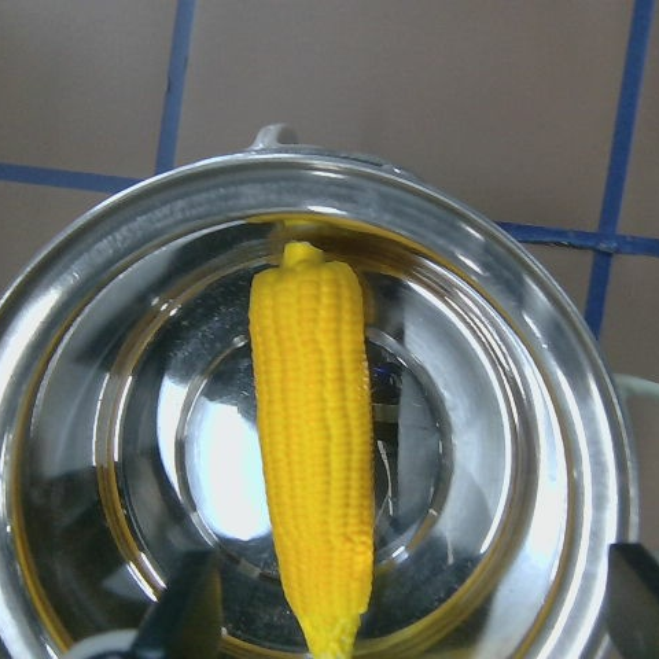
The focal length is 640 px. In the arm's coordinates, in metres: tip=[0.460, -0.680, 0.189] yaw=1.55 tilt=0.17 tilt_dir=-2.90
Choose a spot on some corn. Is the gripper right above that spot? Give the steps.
Corn: pixel (305, 305)
Going straight down, the gripper lands at: (403, 469)
Gap right in the image: about -0.037 m
Gap up in the image: about 0.073 m
Image right, in the arm's axes = (cos(yaw), sin(yaw)) = (cos(1.55), sin(1.55)) = (0.021, 1.000)
Image up, in the arm's axes = (-sin(yaw), cos(yaw)) = (-1.000, 0.021)
Move = gap right * image right + gap up * image up = -0.037 * (0.021, 1.000) + 0.073 * (-1.000, 0.021) = (-0.074, -0.035) m
New position = tip + move = (0.460, -0.680) + (-0.074, -0.035) = (0.386, -0.715) m
Distance to move = sqrt((-0.074)^2 + (-0.035)^2) = 0.082 m
Lined up (within 0.02 m)? 0.082 >= 0.02, so no
